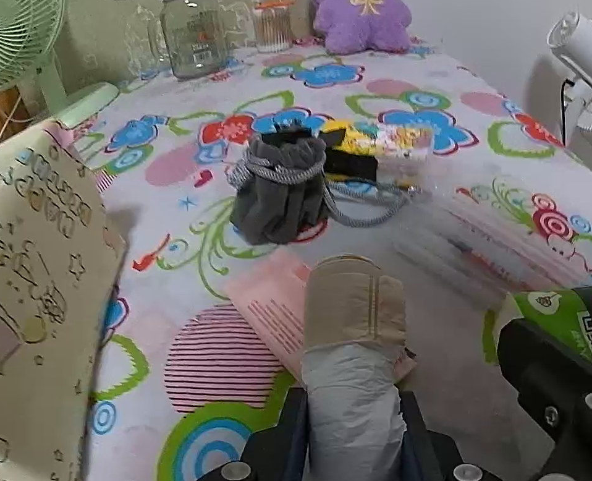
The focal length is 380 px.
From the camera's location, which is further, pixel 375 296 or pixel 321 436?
pixel 375 296

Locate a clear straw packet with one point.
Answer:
(478, 253)

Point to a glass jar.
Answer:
(192, 31)

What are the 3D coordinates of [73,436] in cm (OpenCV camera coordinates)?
(-9.8, 7.7, 12.6)

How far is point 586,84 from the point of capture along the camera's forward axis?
1.613ft

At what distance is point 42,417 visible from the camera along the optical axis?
0.363ft

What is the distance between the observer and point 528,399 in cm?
7.3

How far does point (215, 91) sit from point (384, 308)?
1.268ft

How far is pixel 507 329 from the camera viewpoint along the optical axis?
9.3cm

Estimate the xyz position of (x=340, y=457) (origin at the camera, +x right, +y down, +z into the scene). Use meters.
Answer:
(0.011, 0.056, 0.088)

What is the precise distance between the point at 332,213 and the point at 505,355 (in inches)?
5.53

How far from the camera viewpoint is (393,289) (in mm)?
122

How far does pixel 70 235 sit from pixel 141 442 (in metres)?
0.101

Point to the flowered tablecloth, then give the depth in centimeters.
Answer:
(219,130), 33.3 centimeters

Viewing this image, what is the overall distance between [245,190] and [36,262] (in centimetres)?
10.7

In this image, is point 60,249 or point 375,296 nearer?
point 375,296

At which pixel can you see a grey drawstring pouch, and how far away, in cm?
(280,196), 18.6 cm

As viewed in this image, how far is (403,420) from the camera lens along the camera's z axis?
0.092m

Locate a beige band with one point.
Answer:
[350, 305]

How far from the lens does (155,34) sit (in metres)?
0.555

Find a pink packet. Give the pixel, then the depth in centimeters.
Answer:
(275, 308), 16.5 centimeters

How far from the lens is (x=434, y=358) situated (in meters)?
0.144

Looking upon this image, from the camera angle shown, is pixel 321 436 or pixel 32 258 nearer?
pixel 321 436
